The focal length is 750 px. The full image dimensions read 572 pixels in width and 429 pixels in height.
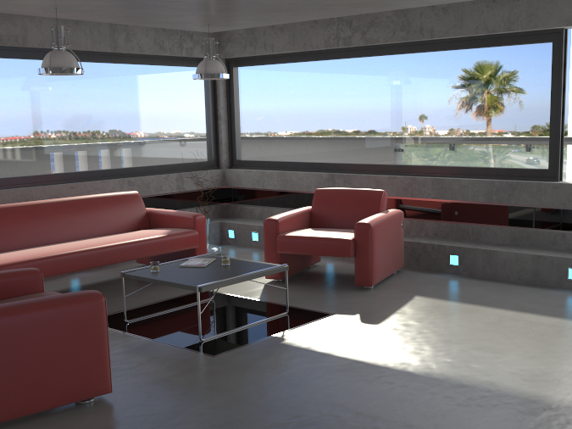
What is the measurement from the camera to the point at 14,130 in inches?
327

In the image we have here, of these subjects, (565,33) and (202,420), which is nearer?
(202,420)

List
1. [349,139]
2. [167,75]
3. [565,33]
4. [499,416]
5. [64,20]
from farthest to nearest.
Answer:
[167,75]
[349,139]
[64,20]
[565,33]
[499,416]

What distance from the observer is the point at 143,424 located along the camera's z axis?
4.18 m

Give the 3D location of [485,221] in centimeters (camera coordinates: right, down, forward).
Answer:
(212, 8, 795)

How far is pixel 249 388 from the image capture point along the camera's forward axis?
4678 millimetres

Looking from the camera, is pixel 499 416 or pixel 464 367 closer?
pixel 499 416

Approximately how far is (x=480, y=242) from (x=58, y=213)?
4.37 m

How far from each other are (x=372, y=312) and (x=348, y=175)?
2976mm

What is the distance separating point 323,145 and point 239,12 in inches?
108

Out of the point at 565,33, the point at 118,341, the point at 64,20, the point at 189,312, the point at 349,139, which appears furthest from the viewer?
the point at 349,139

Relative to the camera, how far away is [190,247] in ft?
25.8

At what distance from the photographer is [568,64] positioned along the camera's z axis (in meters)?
22.7

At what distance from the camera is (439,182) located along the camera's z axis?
826 centimetres

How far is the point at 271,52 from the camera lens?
380 inches

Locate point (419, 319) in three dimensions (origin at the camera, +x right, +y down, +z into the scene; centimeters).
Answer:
(111, 86, 614)

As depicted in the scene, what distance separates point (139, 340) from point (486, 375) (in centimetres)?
263

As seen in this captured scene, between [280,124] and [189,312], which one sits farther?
[280,124]

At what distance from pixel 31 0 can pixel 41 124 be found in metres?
2.50

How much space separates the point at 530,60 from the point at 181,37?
14.6 feet

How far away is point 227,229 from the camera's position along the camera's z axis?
10.0m

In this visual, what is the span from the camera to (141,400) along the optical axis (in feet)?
14.9

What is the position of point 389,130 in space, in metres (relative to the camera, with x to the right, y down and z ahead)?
(1.22, -0.99, 8.84)
